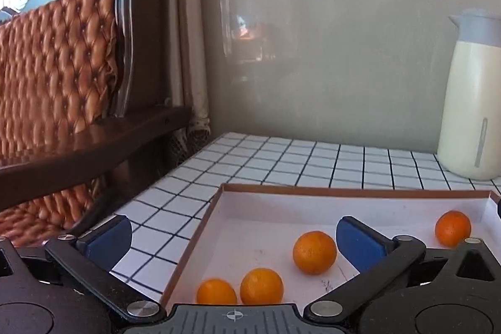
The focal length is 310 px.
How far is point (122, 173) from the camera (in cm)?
53.8
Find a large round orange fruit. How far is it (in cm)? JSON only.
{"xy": [452, 229], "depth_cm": 25.5}
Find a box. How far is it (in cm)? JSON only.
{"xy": [250, 227], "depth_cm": 33.4}
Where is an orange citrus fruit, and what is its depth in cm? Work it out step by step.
Pixel: (315, 251)
Edges: (298, 268), (330, 236)
Apparent size = sqrt((330 - 298)**2 + (268 - 236)**2) = 45 px
Actual size ~ 3.9 cm
Distance from the camera = focal length * actual size / apparent size = 310 * 3.9 / 45 = 26.9 cm
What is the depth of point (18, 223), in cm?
60.5
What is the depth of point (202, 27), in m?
0.664
